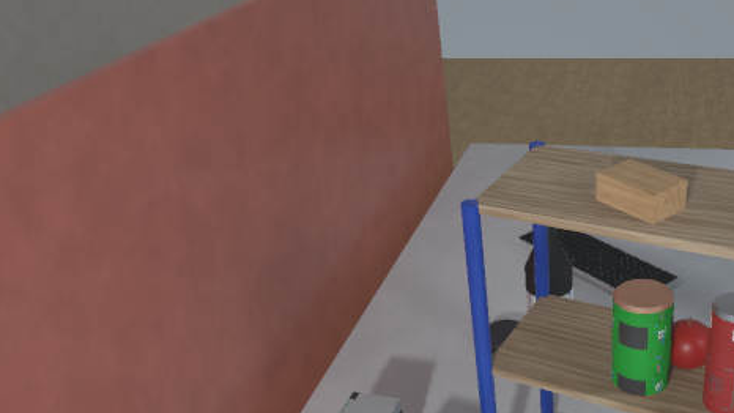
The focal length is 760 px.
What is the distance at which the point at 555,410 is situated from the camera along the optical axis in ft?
3.749

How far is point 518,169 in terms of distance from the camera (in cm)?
87.5

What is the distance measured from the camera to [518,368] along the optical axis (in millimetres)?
894

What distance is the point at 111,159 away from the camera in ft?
3.066

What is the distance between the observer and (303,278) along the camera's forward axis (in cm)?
137.8

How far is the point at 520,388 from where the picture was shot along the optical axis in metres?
1.203

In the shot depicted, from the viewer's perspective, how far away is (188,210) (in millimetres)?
1068

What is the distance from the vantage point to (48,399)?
85.3 centimetres
